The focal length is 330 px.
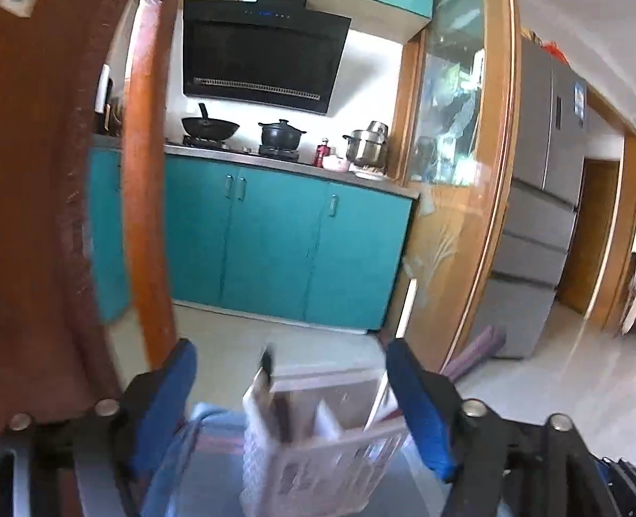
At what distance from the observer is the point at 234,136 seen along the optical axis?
1529 mm

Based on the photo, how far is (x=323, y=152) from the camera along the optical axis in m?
1.676

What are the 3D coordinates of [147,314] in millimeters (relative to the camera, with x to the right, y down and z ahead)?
(-150, 50, 257)

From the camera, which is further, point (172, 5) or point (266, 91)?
point (266, 91)

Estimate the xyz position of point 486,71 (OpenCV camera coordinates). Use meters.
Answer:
(0.636, -0.677, 0.937)

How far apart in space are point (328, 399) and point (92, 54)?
0.312 metres

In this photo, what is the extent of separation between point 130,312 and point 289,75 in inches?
55.10

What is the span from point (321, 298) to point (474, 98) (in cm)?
110.7

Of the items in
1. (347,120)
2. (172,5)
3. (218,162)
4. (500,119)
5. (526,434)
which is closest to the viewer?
(526,434)

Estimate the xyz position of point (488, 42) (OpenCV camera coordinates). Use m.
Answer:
(0.662, -0.803, 0.901)

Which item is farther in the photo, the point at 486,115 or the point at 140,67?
the point at 486,115

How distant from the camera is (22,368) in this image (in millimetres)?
92

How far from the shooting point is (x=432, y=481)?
0.320 m

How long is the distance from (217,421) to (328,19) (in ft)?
5.424

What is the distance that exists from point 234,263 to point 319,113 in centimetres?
94.2

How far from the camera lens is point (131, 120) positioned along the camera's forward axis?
219 mm

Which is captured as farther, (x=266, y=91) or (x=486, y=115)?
(x=266, y=91)

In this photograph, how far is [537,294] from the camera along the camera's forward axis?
1.480 meters

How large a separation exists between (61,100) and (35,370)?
132 mm

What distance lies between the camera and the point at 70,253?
0.135 meters

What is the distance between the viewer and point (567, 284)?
9.720 ft

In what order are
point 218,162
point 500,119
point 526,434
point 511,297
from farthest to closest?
point 511,297
point 218,162
point 500,119
point 526,434

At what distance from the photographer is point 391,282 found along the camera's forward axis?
5.106 ft
